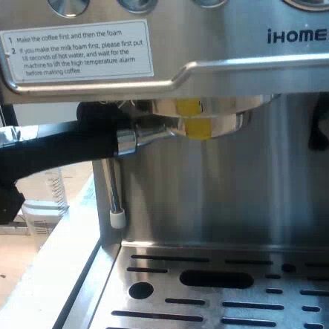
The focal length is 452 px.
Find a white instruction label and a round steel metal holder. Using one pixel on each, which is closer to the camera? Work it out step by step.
White instruction label: at (79, 51), depth ≈ 20.9 cm
Round steel metal holder: at (209, 122), depth ≈ 26.2 cm
Comparison: 20.9 < 26.2
Answer: white instruction label
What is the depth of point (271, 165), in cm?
34.3
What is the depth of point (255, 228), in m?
0.37
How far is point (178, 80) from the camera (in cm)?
20.8
